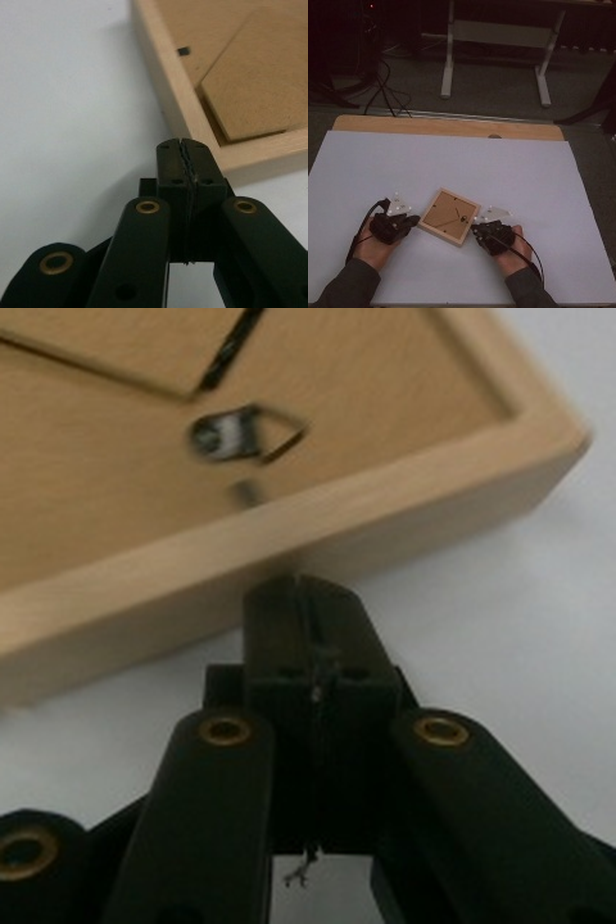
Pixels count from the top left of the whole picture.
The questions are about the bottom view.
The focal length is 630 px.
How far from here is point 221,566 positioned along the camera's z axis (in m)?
0.087

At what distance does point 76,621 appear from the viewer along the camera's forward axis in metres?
0.092

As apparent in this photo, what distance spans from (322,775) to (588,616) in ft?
0.273

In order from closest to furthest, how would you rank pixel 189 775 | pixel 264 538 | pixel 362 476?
1. pixel 189 775
2. pixel 264 538
3. pixel 362 476

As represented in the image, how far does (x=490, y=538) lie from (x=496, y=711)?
0.125ft

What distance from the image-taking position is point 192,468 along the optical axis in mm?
116

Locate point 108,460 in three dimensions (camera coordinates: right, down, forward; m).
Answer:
(-0.039, -0.031, 0.119)

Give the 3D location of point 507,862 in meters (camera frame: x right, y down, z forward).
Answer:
(0.016, 0.020, 0.054)

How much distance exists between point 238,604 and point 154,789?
0.041 meters

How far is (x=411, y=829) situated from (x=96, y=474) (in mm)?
86

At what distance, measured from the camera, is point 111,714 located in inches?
4.41

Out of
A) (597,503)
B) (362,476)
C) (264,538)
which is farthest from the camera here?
(597,503)

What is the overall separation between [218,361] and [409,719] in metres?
0.092

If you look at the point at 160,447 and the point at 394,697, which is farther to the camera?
the point at 160,447

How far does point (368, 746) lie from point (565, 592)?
7.9 cm

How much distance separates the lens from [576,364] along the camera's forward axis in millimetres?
163

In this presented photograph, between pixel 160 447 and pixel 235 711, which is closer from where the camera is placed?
pixel 235 711

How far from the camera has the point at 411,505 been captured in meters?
0.110

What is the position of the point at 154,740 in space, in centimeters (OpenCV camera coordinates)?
(-2.8, 2.2, 11.1)

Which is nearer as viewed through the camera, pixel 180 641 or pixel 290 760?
pixel 290 760

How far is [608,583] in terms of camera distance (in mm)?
139

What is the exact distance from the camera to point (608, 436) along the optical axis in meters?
0.155

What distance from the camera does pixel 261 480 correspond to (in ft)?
0.397
